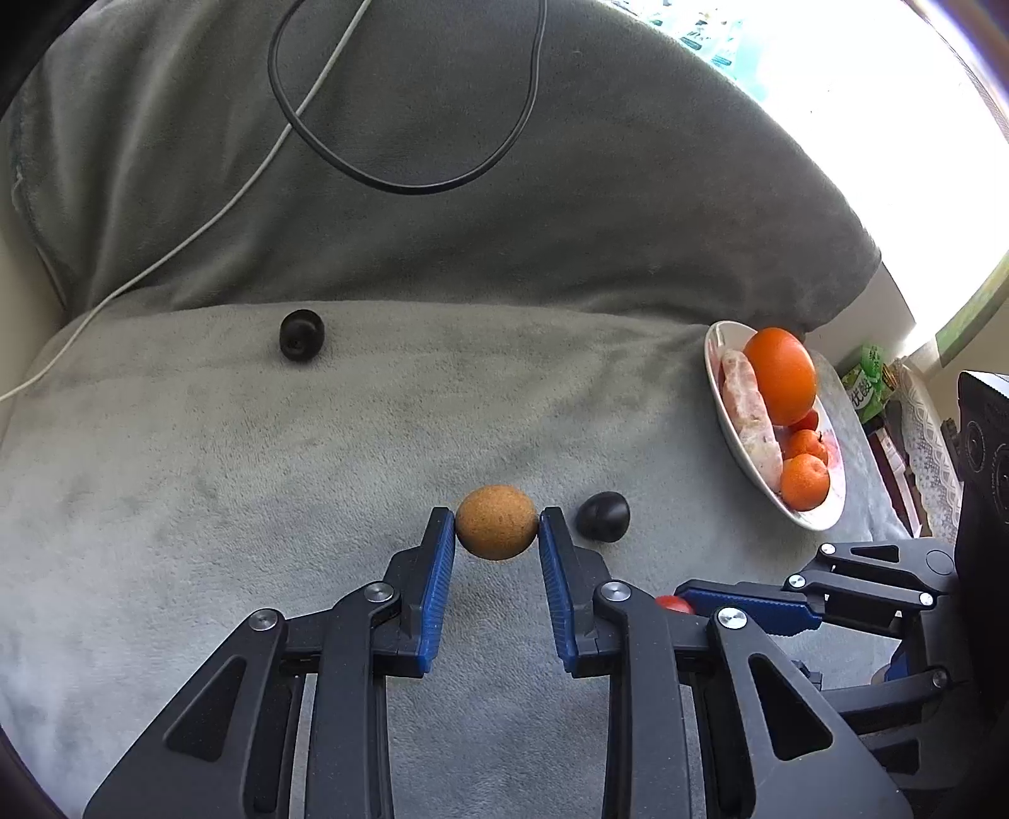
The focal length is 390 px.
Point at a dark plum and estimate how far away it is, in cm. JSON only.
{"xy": [603, 515], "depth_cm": 16.1}
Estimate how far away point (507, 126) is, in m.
0.160
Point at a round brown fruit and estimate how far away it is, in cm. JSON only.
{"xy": [497, 521], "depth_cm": 11.5}
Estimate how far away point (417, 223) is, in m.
0.203
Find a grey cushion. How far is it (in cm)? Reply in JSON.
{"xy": [442, 240], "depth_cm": 21.6}
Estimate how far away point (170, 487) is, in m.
0.119
